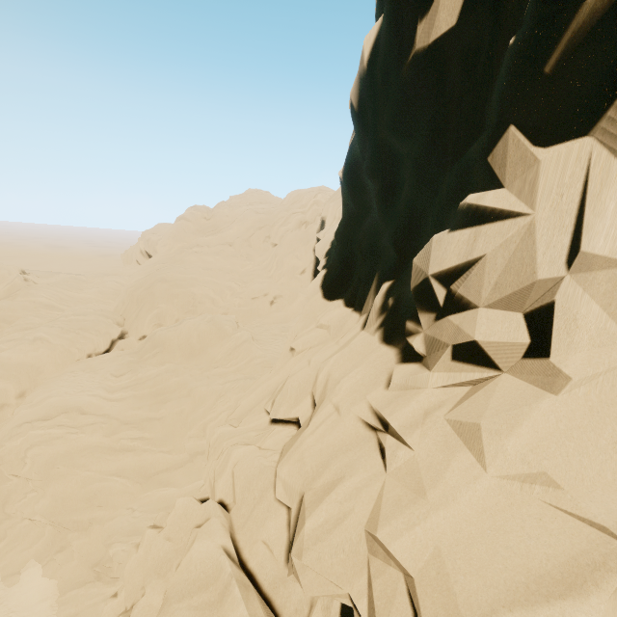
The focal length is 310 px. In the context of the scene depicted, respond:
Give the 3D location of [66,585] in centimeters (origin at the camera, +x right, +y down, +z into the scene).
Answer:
(-1438, 1644, 1830)

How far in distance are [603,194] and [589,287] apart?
104 cm

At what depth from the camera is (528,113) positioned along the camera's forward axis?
11.8 ft

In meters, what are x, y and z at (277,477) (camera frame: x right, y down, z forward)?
(-0.64, 3.47, 6.34)

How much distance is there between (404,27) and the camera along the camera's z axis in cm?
518

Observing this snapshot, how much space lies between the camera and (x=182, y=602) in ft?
17.5

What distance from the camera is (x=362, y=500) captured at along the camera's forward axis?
453cm

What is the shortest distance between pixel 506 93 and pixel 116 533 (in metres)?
24.9

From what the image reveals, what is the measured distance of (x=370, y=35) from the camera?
21.8 ft

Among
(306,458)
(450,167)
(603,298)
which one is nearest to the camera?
(603,298)

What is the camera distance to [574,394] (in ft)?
12.3

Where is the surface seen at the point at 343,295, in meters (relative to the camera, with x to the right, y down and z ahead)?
(1.29, -0.48, 11.29)

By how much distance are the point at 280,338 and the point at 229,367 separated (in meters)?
5.64

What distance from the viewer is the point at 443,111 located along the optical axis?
16.5 feet

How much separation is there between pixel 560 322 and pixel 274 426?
751 cm

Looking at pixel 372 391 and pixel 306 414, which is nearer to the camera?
pixel 372 391

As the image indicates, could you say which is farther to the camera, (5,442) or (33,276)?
(33,276)

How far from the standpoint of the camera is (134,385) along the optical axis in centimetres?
2369

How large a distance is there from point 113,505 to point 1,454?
824cm

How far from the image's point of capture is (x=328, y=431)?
5.99 m

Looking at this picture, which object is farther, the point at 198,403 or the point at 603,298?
the point at 198,403

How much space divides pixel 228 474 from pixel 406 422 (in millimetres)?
5153

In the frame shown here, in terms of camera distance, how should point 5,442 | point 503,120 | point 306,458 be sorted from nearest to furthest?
1. point 503,120
2. point 306,458
3. point 5,442
